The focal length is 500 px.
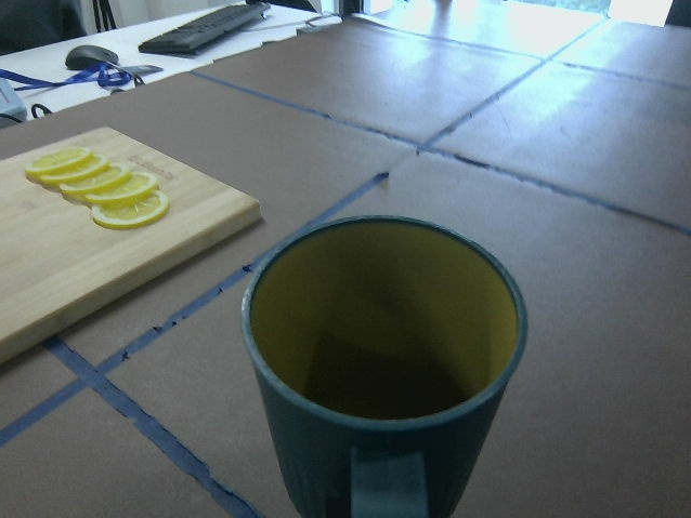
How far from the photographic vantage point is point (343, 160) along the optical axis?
1.713 ft

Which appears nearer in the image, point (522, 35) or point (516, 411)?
point (516, 411)

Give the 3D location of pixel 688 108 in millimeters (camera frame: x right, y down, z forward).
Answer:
(449, -197, 657)

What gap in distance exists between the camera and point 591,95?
2.253 feet

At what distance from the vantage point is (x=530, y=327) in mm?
333

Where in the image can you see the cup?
(383, 357)

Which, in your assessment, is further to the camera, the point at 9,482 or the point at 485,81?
the point at 485,81

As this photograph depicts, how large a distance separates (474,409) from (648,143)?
571mm

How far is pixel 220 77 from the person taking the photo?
724mm

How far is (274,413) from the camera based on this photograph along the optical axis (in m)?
0.136

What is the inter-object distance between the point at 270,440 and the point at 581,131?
1.695ft

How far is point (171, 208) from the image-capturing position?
41.2 centimetres

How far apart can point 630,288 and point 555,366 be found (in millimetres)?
110

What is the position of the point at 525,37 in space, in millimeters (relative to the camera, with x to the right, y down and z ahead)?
(329, -406, 920)

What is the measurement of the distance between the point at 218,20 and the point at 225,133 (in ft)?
2.977

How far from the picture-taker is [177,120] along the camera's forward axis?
1.958 ft

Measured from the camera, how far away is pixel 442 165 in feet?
1.688
